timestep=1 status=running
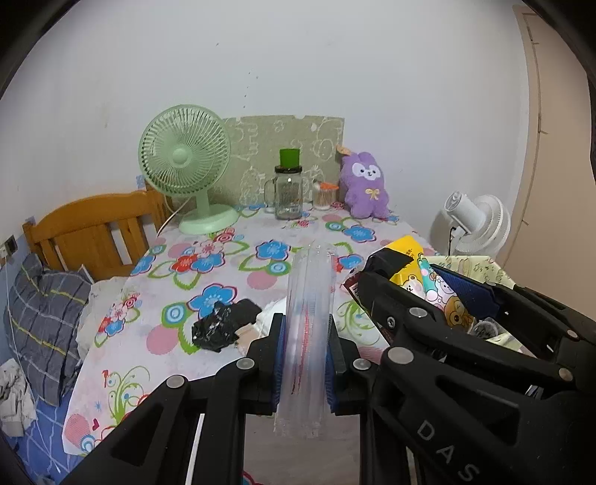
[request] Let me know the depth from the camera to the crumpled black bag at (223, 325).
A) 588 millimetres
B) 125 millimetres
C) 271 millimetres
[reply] C
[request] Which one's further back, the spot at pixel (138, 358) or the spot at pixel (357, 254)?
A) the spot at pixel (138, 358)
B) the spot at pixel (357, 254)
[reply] B
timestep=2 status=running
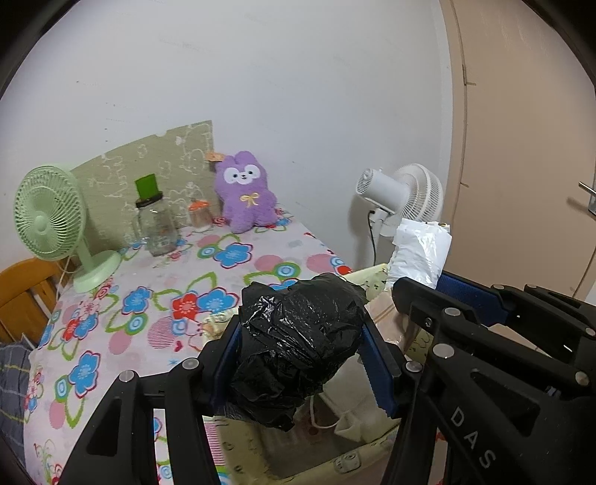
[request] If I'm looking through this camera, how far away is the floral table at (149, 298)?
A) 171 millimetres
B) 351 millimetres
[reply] B
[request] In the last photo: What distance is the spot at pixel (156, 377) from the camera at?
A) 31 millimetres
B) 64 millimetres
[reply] B
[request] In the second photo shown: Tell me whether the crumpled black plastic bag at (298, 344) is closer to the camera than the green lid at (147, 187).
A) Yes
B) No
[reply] A
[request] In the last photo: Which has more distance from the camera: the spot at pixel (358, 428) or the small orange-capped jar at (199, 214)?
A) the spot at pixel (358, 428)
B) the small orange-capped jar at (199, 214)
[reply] B
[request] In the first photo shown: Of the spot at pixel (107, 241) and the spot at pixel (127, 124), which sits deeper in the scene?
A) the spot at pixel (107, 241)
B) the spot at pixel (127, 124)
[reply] A
